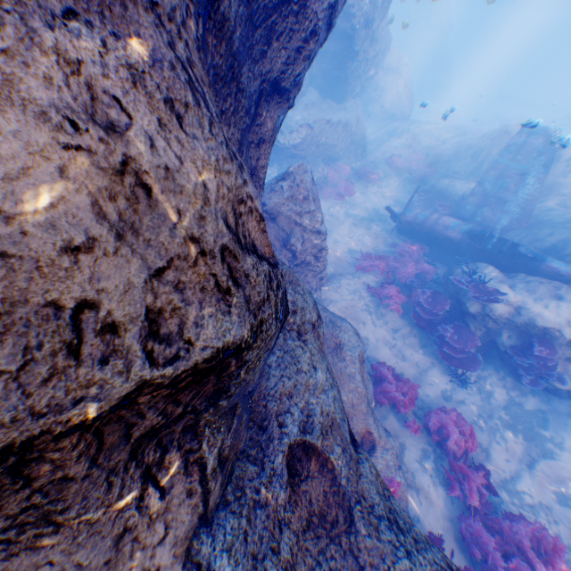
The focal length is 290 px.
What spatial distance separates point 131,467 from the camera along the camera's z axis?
5.85ft

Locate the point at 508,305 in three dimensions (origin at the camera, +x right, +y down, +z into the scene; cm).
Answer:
(690, 62, 882)

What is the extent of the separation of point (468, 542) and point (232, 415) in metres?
6.51

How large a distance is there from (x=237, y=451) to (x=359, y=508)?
141 cm

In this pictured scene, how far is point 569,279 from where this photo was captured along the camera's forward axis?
31.0 ft

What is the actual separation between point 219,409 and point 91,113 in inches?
74.5

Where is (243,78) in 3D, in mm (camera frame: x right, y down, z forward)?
(-533, -2607, 3588)

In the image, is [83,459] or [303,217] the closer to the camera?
[83,459]

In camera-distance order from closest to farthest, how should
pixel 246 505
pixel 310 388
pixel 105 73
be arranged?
pixel 105 73
pixel 246 505
pixel 310 388

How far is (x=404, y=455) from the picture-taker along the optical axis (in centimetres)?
667

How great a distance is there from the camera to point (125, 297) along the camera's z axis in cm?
136

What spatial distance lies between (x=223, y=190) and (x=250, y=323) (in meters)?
0.86

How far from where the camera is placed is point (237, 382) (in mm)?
1936

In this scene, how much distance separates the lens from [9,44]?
1.09 metres

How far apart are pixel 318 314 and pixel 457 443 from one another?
6.05 m

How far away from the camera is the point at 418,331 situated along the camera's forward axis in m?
10.1

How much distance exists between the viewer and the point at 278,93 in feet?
15.9

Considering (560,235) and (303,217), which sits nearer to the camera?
(303,217)

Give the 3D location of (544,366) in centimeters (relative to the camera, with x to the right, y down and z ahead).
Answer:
(743, 231, 818)

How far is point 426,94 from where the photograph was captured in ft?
140

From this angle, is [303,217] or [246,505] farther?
[303,217]

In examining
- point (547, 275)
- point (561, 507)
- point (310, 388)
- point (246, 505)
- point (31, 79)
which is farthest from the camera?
point (547, 275)

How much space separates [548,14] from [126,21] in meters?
94.2
